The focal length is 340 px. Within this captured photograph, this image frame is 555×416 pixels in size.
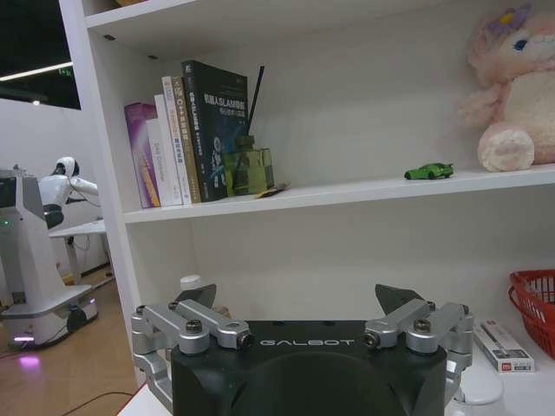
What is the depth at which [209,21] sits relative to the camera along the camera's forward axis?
0.62 metres

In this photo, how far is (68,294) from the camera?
278.0cm

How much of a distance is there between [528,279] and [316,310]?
0.46 meters

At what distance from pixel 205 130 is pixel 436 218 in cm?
52.0

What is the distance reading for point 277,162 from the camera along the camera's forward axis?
2.616 feet

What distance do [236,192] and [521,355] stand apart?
0.60 metres

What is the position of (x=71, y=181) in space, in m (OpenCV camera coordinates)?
(-1.782, -0.265, 2.912)

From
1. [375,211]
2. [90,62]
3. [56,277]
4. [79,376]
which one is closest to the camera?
[90,62]

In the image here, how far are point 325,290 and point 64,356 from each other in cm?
241.1

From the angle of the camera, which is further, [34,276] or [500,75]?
[34,276]

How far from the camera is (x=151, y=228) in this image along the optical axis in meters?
0.72

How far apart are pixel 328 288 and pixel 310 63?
51.8cm

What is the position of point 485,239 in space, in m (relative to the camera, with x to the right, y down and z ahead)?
(0.442, 0.059, 0.724)

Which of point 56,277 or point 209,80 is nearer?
point 209,80

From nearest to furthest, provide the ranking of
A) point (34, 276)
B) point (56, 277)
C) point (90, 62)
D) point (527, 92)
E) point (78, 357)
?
point (527, 92) < point (90, 62) < point (78, 357) < point (34, 276) < point (56, 277)

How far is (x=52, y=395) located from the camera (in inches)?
77.33

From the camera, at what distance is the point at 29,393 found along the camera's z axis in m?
2.02

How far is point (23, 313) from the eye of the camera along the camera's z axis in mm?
2475

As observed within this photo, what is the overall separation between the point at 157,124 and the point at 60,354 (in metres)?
2.53

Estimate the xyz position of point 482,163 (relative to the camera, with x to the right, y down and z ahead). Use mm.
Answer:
(325, -78, 539)

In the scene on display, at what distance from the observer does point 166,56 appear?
30.57 inches

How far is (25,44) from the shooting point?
483.6 cm

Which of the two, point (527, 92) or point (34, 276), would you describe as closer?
point (527, 92)
